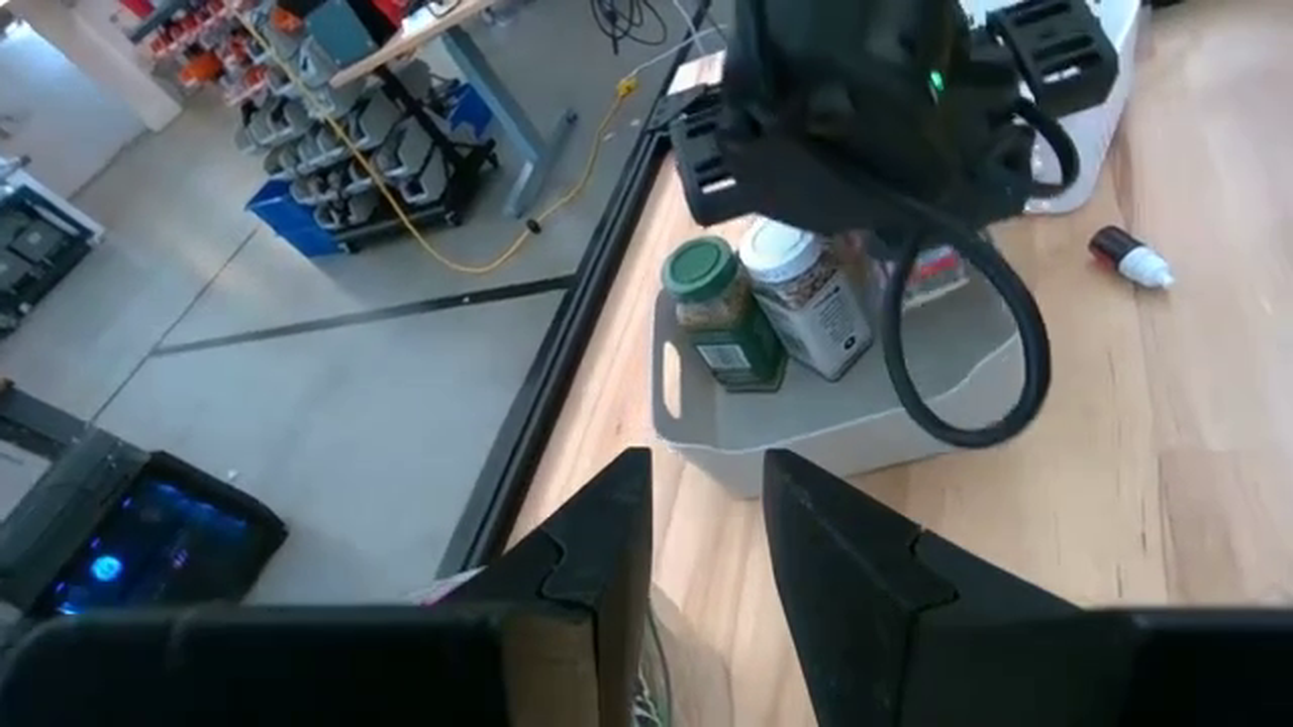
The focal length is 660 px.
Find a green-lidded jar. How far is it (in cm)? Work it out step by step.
Pixel: (724, 324)
Opposite edges: (690, 337), (754, 303)
Size in pixels = √((754 − 690)² + (337 − 303)²) = 72 px
Real size ≈ 4.4 cm
Distance = focal length × real size ÷ size in pixels = 660 × 4.4 ÷ 72 = 40.3 cm
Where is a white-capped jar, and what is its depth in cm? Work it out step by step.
Pixel: (805, 289)
Opposite edges: (770, 319), (841, 268)
Size in pixels = √((841 − 770)² + (319 − 268)²) = 87 px
Real size ≈ 4.9 cm
Distance = focal length × real size ÷ size in pixels = 660 × 4.9 ÷ 87 = 37.2 cm
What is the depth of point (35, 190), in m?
4.966
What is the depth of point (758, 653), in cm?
34.0
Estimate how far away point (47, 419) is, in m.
2.003
